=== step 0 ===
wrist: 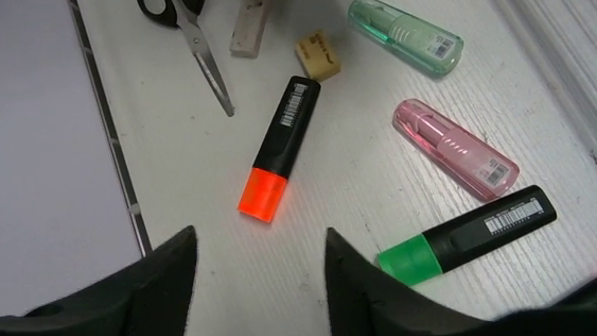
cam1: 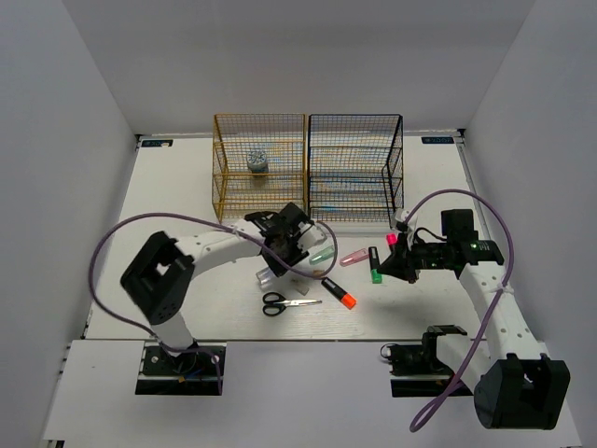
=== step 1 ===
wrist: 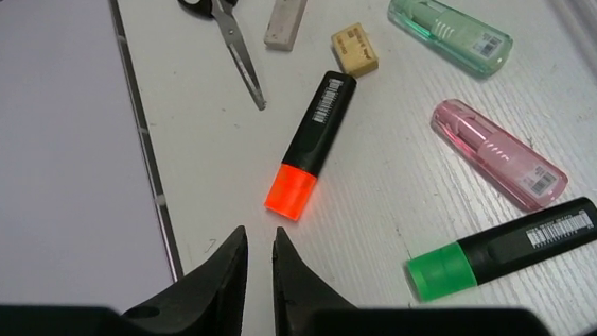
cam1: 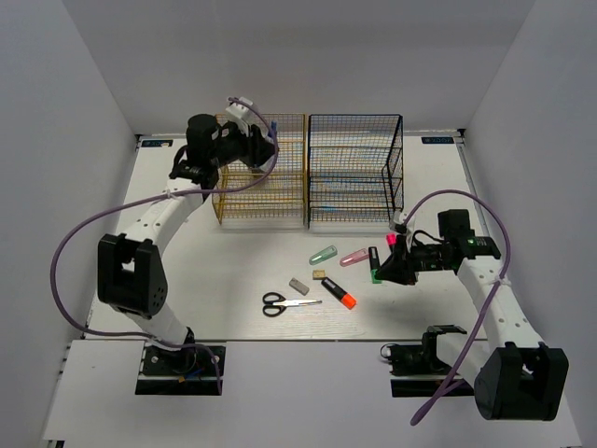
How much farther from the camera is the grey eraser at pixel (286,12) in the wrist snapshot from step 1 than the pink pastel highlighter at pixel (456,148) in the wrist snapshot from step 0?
5.2 cm.
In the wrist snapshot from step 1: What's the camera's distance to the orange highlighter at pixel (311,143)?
27.9 cm.
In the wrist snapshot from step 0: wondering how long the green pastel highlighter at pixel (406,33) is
8.7 cm.
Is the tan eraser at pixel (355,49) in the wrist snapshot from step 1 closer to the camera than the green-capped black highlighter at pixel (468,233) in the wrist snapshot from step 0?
No.
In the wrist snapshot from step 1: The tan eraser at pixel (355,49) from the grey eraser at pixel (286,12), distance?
6.4 cm.
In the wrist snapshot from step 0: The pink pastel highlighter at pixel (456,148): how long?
8.5 cm.
